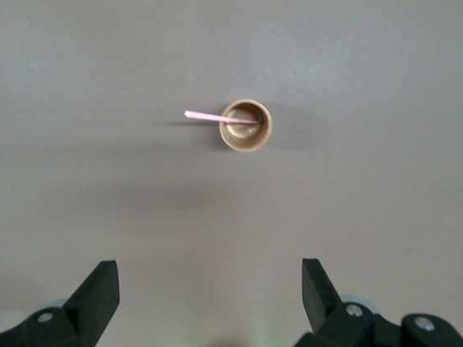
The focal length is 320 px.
TCP to the orange-brown cup along tool axis: 43.3 centimetres
sideways move to the orange-brown cup: 3.6 centimetres right
the orange-brown cup vertical misalignment, end effector frame: 2.7 centimetres up
